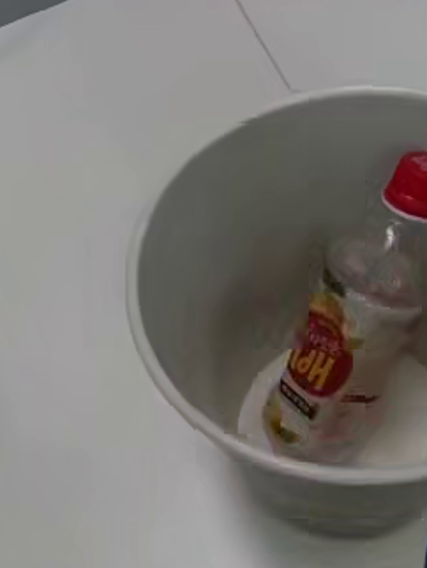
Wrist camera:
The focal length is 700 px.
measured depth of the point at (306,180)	16.0 in
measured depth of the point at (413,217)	15.1 in
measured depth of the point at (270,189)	15.9 in
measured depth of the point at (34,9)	61.0 in
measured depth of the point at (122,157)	26.6 in
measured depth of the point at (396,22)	27.9 in
